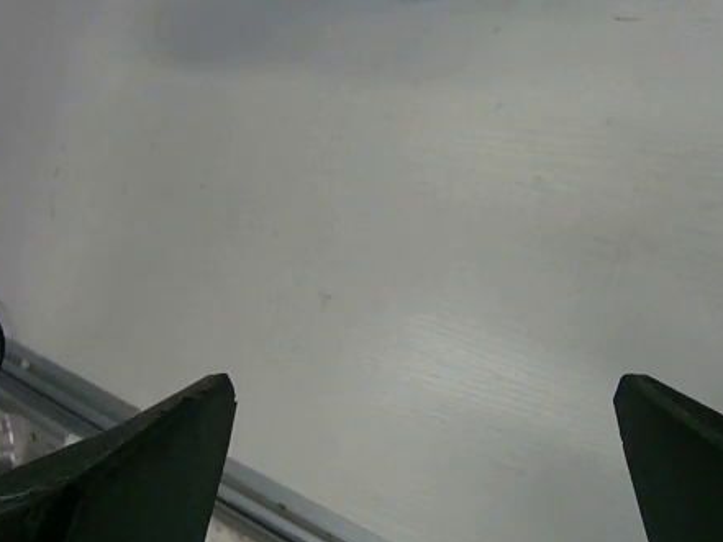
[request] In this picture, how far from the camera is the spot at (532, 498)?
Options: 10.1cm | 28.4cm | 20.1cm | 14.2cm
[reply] 28.4cm
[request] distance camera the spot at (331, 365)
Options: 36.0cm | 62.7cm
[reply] 36.0cm
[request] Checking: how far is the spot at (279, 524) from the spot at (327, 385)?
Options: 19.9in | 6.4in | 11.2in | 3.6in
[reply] 3.6in
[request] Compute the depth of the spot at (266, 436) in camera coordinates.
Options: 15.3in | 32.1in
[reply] 15.3in
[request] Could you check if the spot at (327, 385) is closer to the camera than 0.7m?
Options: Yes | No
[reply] Yes
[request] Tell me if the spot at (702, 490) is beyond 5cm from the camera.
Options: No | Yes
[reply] Yes
